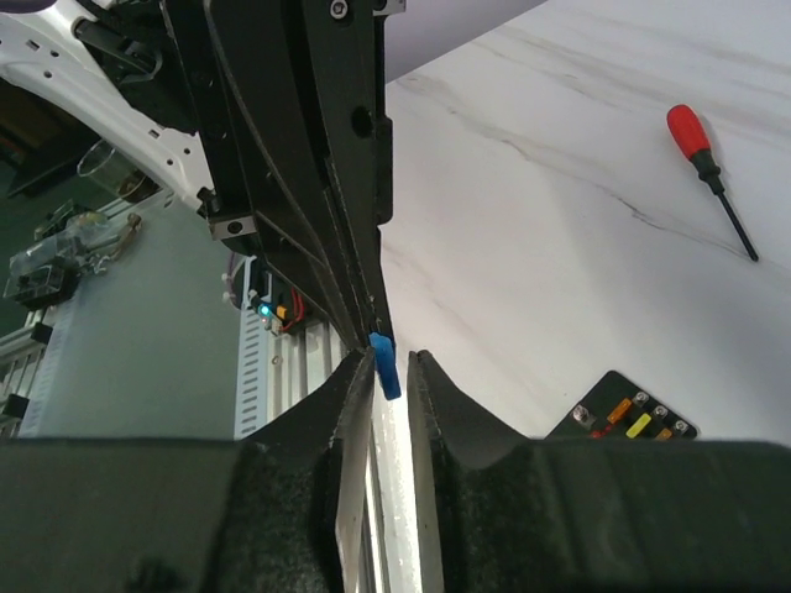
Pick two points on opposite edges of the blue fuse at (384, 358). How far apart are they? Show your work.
Real size ≈ 2.2 cm
Edges: (379, 335), (393, 399)
Size in pixels = sqrt((393 - 379)^2 + (399 - 335)^2) = 66 px
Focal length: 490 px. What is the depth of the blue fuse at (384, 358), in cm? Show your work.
Distance = focal length * real size / size in pixels = 490 * 2.2 / 66 = 16.3 cm
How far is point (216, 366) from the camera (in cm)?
57.3
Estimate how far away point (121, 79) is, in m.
0.277
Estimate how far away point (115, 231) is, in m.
0.850
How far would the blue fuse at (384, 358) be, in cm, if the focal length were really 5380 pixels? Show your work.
Distance = focal length * real size / size in pixels = 5380 * 2.2 / 66 = 179.3 cm
